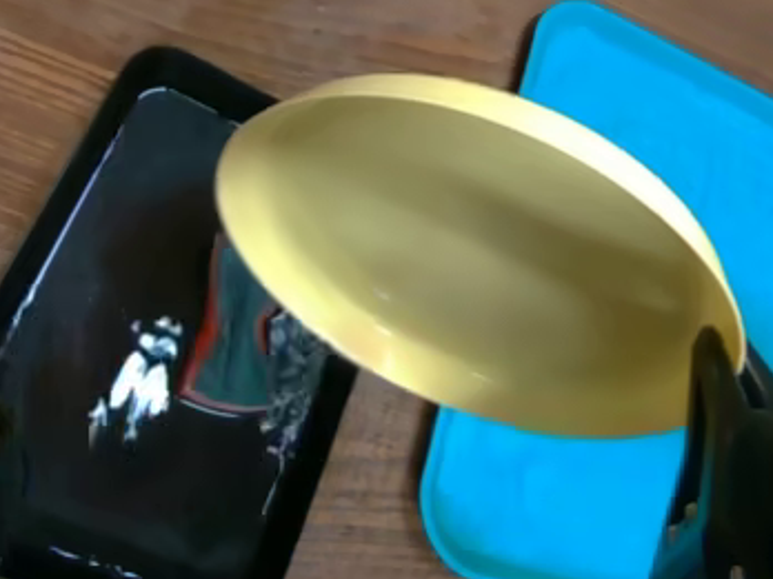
Does the black tray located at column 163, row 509 appear on the left or right relative to the tool tip?
Left
Which way in the onboard image, up or down, gets the tool pointing at the black tray?
Down
What is the remaining forward travel for the fingers to reach the black tray?
192 mm
